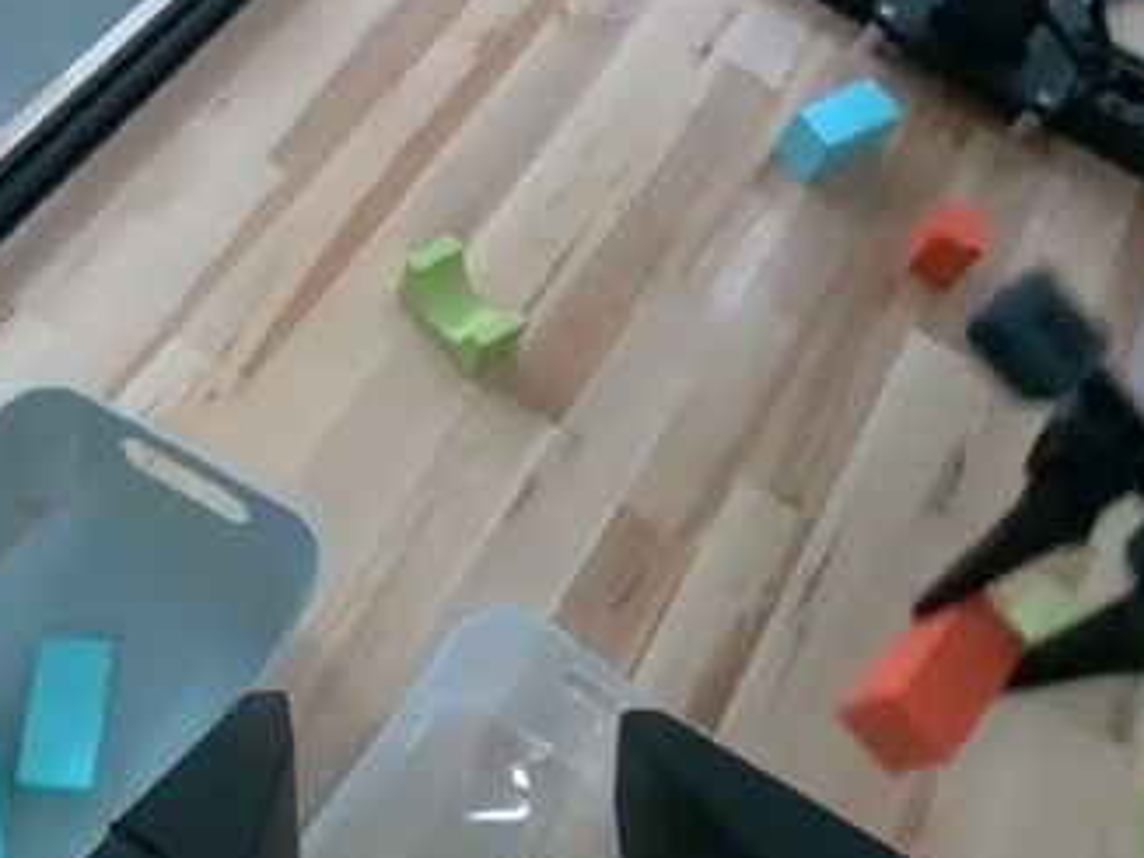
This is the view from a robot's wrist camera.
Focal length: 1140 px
Side to side, the width of the red-orange block at pixel column 939, row 677 is about 3.5 centimetres.
Tip to tip, the red-orange block at pixel column 939, row 677 measures about 6.6 centimetres.
From the viewpoint of this photo, the red-orange block at pixel column 939, row 677 is 37.0 centimetres away.
In the real scene, the red-orange block at pixel column 939, row 677 and the cyan block at pixel column 837, row 127 are separated by 38.8 centimetres, point to point.
